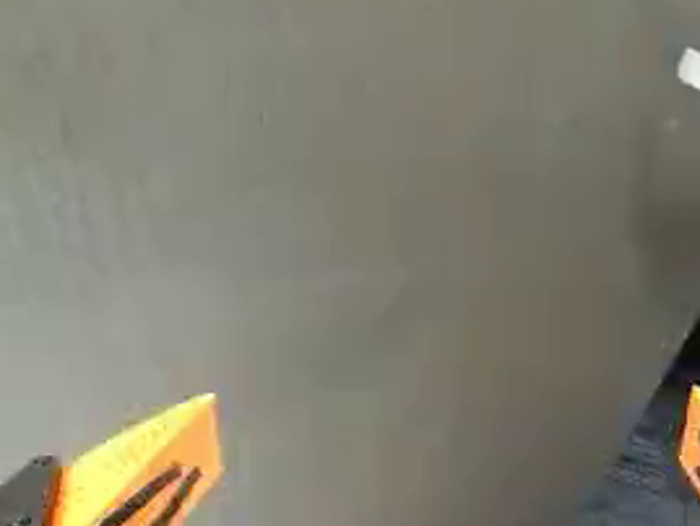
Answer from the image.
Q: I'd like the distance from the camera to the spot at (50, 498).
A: 13.3 cm, roughly.
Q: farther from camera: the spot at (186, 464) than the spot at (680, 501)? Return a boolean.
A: False
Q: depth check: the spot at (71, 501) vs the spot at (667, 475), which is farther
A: The spot at (667, 475) is more distant.
